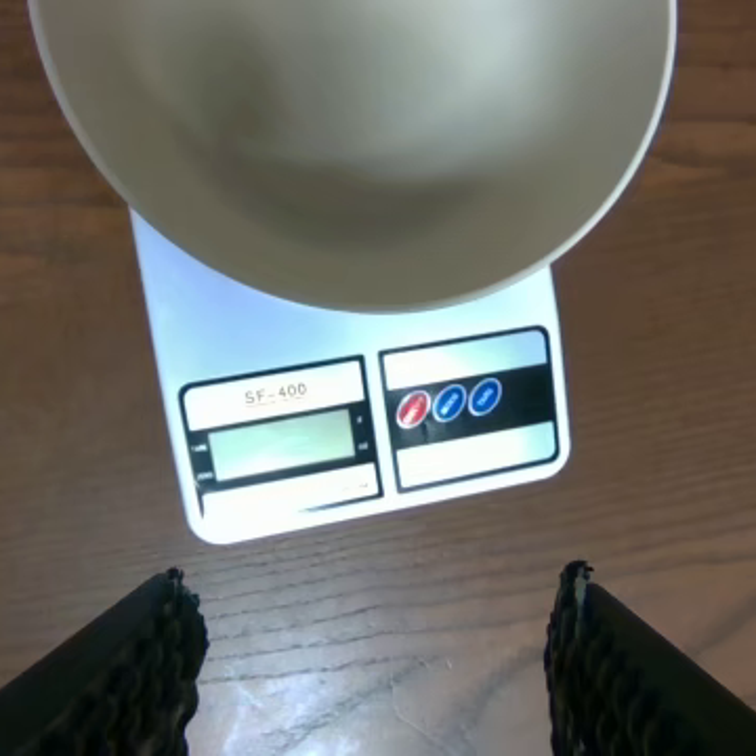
**Question:** Does reaching the white scale at (349, 416) mean moving the hand left or right?
**Answer:** Left.

**Question:** Tell me the up/down offset of the white bowl at (372, 148) relative to the end effector's line of sight in the wrist image. Round it. Don't use digits.
**Answer:** Up four centimetres.

**Question:** if the hand moves 10 centimetres straight ahead, does it still fall short of the white bowl at (372, 148)
**Answer:** Yes.

**Question:** How far forward is the white scale at (349, 416), measured from the fingertips along where the gripper points? Round it. Don't use digits.
**Answer:** Fifteen centimetres.

